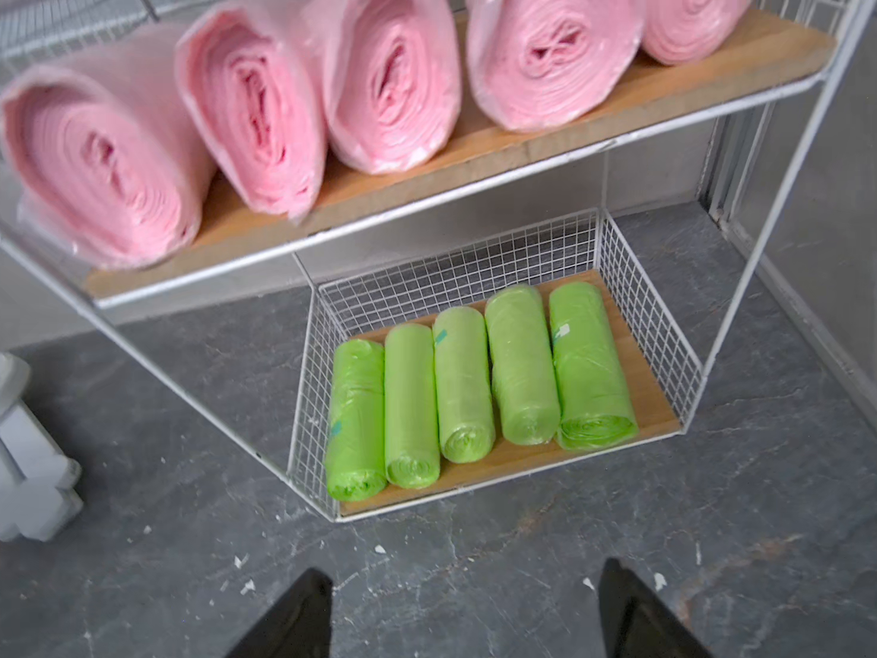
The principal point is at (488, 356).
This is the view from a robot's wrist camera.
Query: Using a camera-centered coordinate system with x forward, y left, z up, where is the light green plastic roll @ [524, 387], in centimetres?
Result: (30.9, -3.9, -2.2)
